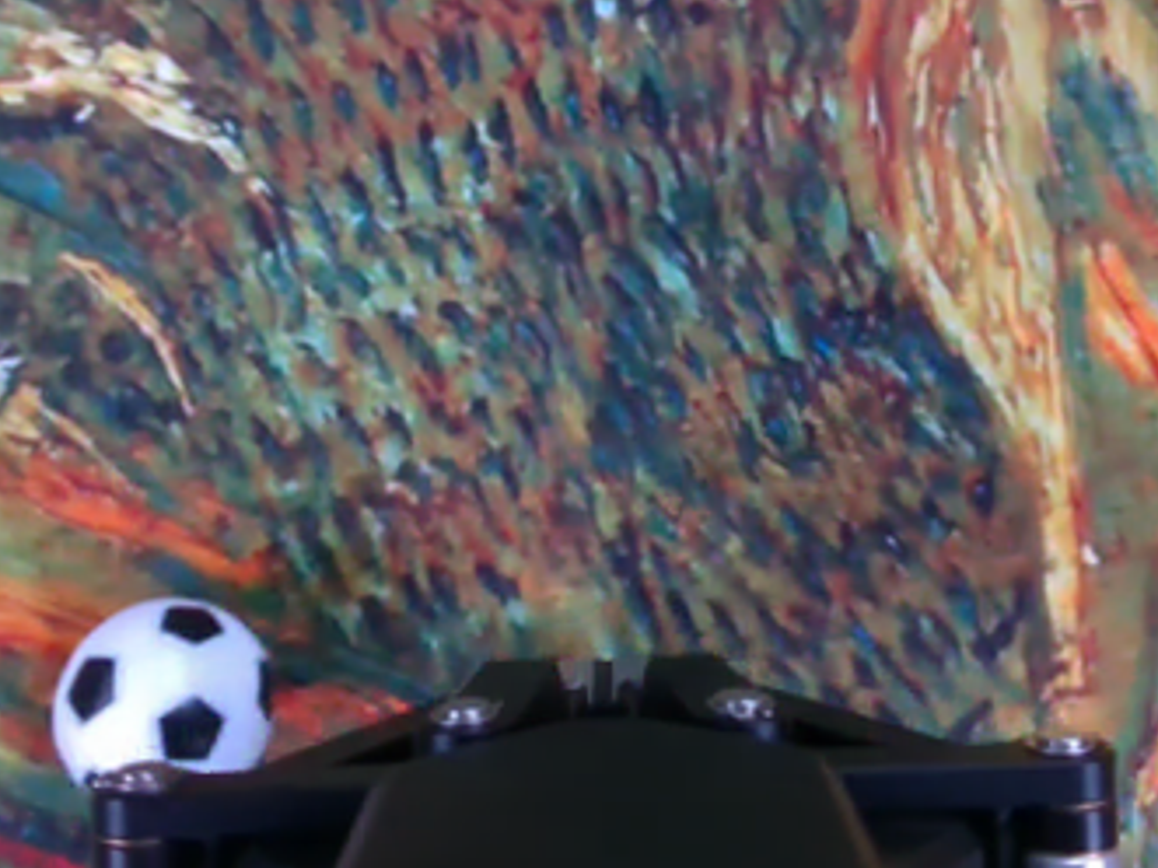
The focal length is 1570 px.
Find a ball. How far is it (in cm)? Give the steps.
Pixel: (162, 698)
Edges: (57, 696), (270, 679)
Apparent span = √((270 − 57)² + (696 − 679)²) = 214 px
True span ≈ 3.3 cm
Depth = focal length × true span ÷ apparent span = 1570 × 3.3 ÷ 214 = 24.2 cm
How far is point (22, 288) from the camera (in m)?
0.286
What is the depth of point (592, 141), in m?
0.287
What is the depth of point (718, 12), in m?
0.288
